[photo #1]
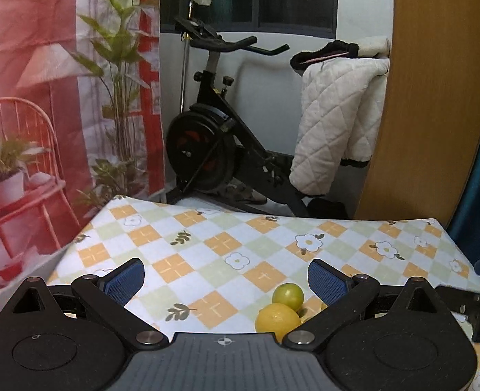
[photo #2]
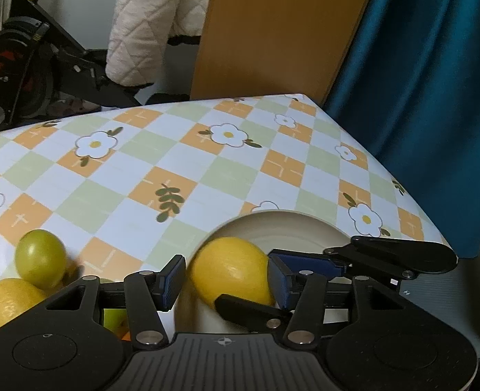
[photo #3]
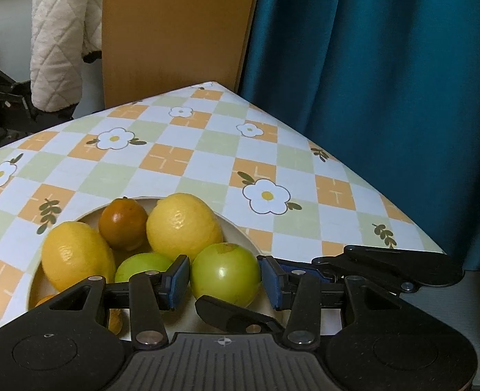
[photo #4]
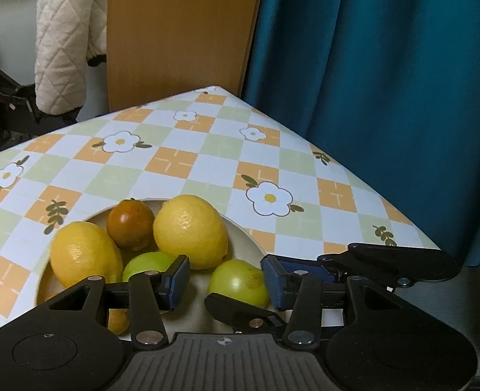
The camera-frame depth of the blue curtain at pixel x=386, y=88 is 13.7 inches.
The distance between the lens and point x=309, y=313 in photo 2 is 2.8 inches.
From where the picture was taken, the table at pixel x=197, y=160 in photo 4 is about 12.9 inches away.
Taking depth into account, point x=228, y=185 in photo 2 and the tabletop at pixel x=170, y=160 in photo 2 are 2.9 inches apart.
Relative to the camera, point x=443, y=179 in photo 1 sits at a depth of 21.9 inches.
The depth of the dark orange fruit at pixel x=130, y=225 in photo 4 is 7.6 inches.
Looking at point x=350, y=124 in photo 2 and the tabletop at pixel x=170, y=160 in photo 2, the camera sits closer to the tabletop at pixel x=170, y=160 in photo 2.
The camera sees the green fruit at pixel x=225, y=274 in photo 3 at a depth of 5.6 inches.
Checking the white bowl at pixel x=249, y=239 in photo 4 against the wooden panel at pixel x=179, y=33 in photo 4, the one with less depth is the white bowl.
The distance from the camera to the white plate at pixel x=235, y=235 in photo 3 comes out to 8.6 inches.
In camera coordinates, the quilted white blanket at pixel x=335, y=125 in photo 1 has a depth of 30.7 inches.
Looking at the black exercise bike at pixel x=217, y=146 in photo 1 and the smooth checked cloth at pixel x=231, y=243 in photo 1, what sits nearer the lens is the smooth checked cloth.
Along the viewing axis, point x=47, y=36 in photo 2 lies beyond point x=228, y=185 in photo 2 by 13.4 inches.
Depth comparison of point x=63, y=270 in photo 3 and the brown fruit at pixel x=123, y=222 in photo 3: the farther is the brown fruit at pixel x=123, y=222 in photo 3.
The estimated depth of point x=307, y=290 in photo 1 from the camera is 15.6 inches.
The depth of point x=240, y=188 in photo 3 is 11.6 inches.
